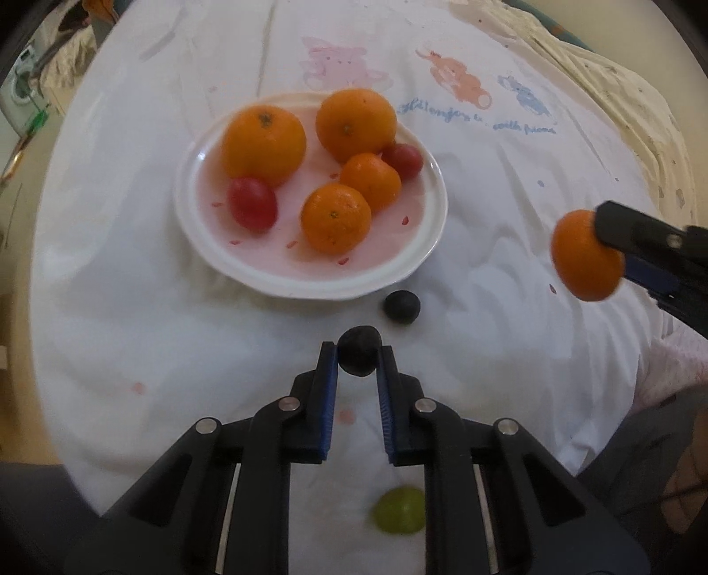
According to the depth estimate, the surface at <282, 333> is 0.152 metres from the camera.
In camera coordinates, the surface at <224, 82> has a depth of 0.204 metres.
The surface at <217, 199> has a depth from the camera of 0.168 metres.
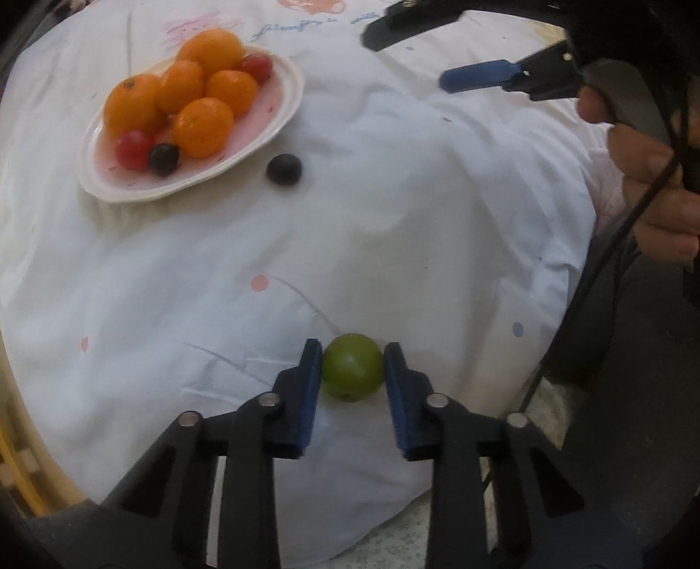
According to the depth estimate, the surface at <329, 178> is 0.166 metres from the camera.
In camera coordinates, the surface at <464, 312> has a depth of 0.147 metres.
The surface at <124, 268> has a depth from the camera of 0.123 metres.
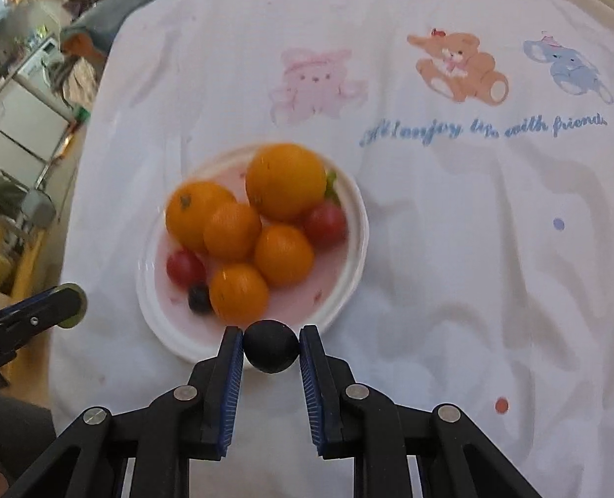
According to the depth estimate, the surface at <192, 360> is 0.190 metres from the camera.
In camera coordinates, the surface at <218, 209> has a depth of 0.208 metres.
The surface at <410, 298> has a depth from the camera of 0.190 metres.
